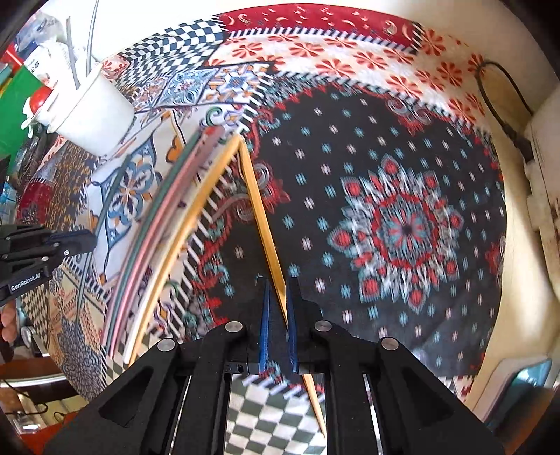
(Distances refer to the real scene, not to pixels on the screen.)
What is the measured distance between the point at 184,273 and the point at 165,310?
0.036 metres

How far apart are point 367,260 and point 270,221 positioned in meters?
0.070

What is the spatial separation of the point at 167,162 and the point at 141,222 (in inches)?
2.33

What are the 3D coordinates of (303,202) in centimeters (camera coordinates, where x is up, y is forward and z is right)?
(2.0, 14.4, 2.0)

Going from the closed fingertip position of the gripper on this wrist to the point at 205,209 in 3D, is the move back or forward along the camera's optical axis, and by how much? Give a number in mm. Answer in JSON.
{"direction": "forward", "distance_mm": 27}

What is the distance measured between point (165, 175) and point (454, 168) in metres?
0.252

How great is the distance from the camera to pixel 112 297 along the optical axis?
15.4 centimetres

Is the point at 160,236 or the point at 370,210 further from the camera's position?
the point at 160,236

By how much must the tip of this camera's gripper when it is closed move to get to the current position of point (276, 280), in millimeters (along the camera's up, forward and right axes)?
(6, 4, 0)

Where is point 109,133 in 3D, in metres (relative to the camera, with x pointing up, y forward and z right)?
(0.115, 0.179, -0.193)

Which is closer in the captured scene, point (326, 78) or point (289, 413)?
point (289, 413)

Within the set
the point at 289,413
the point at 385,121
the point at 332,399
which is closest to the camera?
the point at 332,399

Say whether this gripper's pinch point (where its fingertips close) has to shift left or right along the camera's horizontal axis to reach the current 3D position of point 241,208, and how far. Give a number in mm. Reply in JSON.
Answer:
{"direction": "left", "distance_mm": 24}

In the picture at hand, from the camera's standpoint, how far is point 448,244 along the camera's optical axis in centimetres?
11.9

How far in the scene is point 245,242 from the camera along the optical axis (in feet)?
0.478

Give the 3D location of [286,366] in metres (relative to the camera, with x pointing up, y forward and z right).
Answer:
(-0.090, 0.123, 0.008)

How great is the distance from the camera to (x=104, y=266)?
0.166m

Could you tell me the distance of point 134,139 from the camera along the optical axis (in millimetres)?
193

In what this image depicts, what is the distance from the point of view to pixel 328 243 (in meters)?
0.136

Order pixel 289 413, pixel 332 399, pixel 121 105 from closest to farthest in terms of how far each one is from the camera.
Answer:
pixel 332 399 → pixel 289 413 → pixel 121 105

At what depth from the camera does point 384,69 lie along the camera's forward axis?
160 millimetres

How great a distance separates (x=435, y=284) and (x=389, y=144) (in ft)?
0.361

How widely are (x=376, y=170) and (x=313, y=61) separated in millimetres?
144

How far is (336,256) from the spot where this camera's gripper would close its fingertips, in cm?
4.4

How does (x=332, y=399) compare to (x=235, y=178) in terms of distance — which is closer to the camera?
(x=332, y=399)

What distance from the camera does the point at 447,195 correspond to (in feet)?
0.413

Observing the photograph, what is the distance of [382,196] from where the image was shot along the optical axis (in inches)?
5.35
